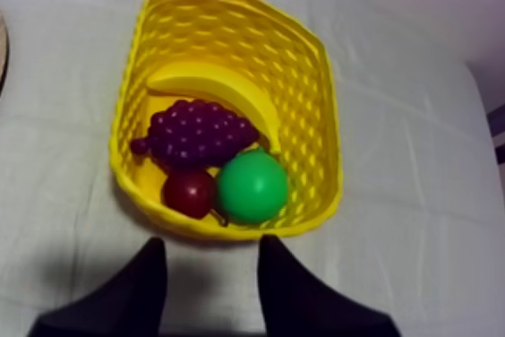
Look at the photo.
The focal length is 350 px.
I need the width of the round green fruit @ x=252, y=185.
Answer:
65mm
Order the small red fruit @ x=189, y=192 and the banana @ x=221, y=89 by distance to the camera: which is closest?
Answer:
the small red fruit
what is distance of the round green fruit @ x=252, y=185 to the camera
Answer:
294mm
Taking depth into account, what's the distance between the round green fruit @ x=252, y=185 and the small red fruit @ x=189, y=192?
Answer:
54mm
